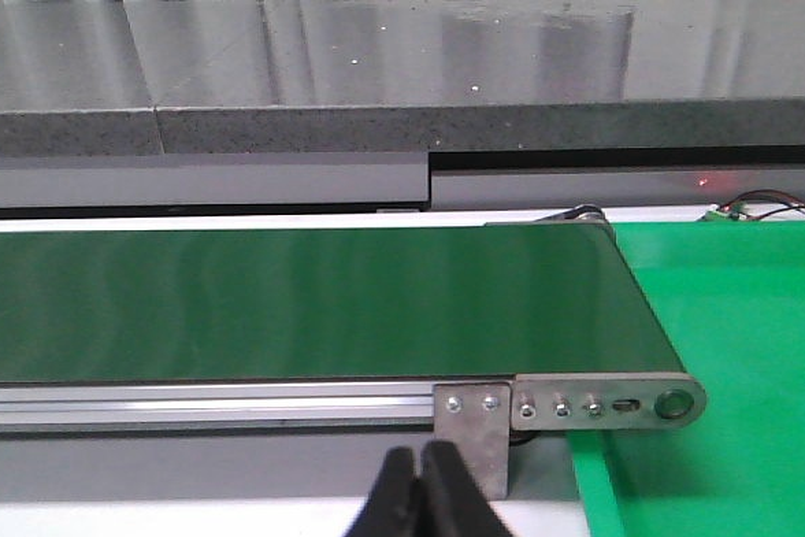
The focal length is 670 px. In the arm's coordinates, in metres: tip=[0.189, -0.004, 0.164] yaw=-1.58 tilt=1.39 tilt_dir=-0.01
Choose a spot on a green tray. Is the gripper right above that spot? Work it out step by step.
Green tray: at (723, 519)
Going straight down, the gripper lands: below the image
Offset right in the image ≈ 0.134 m
Offset up in the image ≈ 0.132 m
Image right, in the arm's axes = (cos(yaw), sin(yaw)) = (cos(-1.58), sin(-1.58)) = (-0.009, -1.000)
Image up, in the arm's axes = (-sin(yaw), cos(yaw)) = (1.000, -0.009)
Move = offset right · image right + offset up · image up = 0.134 · (-0.009, -1.000) + 0.132 · (1.000, -0.009) = (0.131, -0.135) m
Goal = tip + move = (0.189, -0.004) + (0.131, -0.135) = (0.320, -0.139) m
Length of the move = √(0.131² + (-0.135)²) = 0.188 m
Lined up (within 0.02 m)? 0.188 ≥ 0.02, so no
